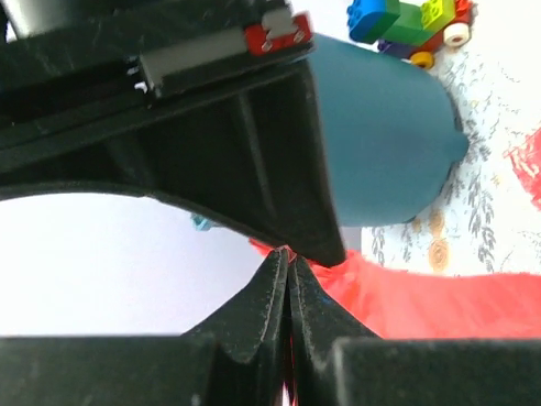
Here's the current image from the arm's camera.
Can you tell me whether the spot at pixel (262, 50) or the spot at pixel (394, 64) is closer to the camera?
It's the spot at pixel (262, 50).
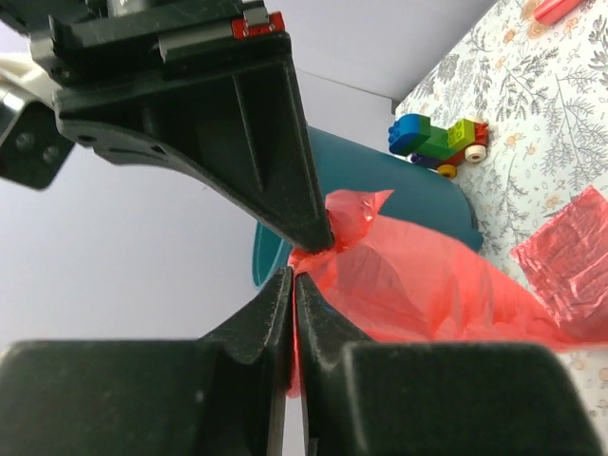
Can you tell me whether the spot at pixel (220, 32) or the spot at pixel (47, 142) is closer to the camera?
It's the spot at pixel (220, 32).
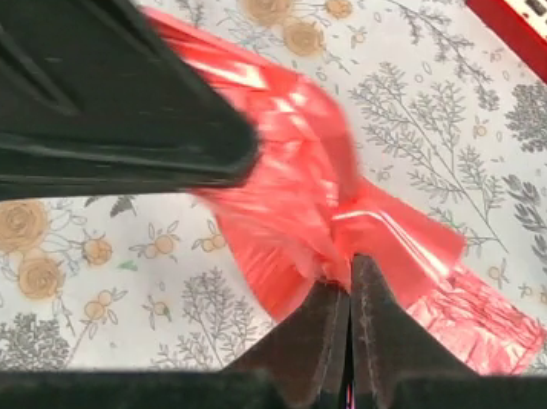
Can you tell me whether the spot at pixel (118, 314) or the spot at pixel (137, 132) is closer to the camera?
It's the spot at pixel (137, 132).
